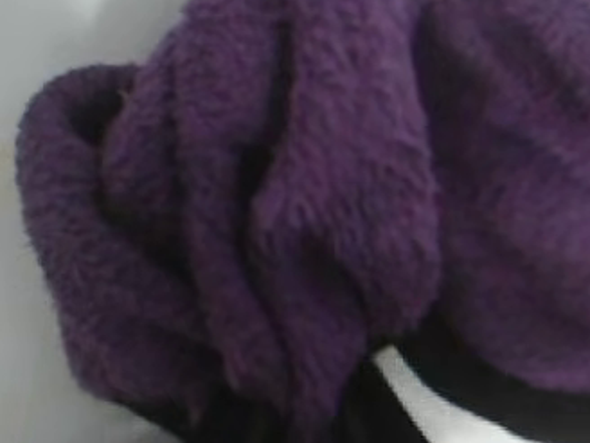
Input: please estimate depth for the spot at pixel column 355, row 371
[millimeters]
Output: 112
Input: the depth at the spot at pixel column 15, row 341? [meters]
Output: 0.146
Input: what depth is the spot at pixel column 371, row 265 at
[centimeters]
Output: 11.1
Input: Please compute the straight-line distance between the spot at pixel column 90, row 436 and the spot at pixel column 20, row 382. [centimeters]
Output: 1.4
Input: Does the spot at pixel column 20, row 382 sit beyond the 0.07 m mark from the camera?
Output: Yes
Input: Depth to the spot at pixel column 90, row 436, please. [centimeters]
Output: 14.8
